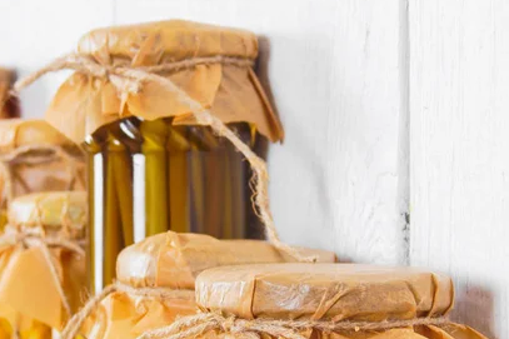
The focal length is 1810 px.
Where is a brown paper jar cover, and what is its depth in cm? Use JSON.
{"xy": [171, 274], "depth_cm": 63.3}
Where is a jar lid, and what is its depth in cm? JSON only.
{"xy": [324, 290], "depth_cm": 56.0}
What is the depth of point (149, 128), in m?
0.698
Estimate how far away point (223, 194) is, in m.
0.709
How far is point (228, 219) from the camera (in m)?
0.712
